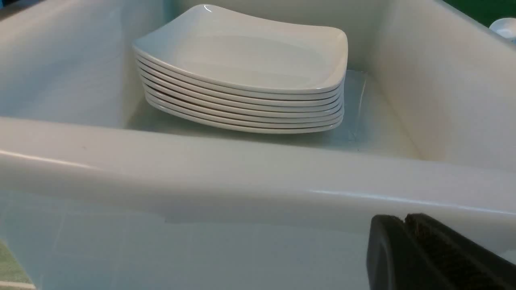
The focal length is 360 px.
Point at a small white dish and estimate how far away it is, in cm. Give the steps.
Location: (237, 50)
Edge pixels: (150, 33), (345, 69)
Size in pixels = √((345 - 150)² + (69 - 33)²) = 198 px
True size ≈ 22.6 cm
Distance from the camera = focal length × true size / size in pixels = 360 × 22.6 / 198 = 41.1 cm
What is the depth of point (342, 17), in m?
0.58
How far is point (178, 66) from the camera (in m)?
0.36
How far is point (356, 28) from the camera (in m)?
0.58
